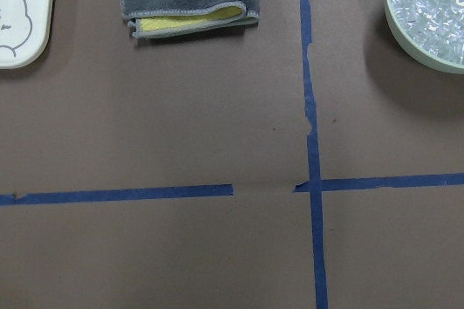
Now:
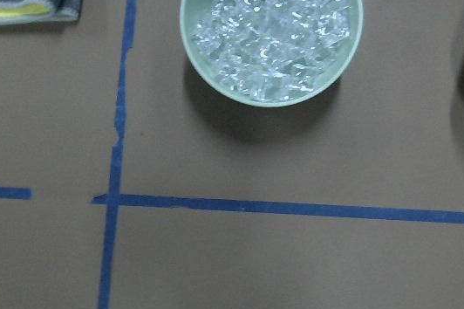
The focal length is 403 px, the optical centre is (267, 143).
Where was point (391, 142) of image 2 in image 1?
out of view
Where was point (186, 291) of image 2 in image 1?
[402, 271]
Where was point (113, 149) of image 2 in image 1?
[308, 138]
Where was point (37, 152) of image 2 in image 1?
[234, 148]
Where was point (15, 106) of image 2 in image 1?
[206, 107]
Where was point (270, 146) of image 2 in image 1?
[461, 118]
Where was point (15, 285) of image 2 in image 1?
[226, 284]
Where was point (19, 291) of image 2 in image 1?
[232, 290]
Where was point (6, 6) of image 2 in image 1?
[196, 13]
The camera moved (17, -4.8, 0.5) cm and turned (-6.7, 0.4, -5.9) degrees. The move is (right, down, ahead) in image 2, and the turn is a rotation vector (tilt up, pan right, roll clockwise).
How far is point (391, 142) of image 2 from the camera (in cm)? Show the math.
Match in image 1: out of view, so can't triangulate
Depth by eye: about 34.6 cm
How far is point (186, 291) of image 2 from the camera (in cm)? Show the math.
Match in image 1: (402, 271)
Lens distortion: small
Corrected for the turn = (402, 271) rotated by (6.7, -0.4, 5.9) degrees = (384, 233)
Disparity in x = 384 - 186 = 198 px
Pixels from centre = 384 - 267 = 117 px
Depth = (focal length * move right - pixels from centre * move ahead) / disparity = (403 * 17 - 117 * 0.5) / 198 = (6851 - 58.5) / 198 = 6792.5 / 198 = 34.3 cm
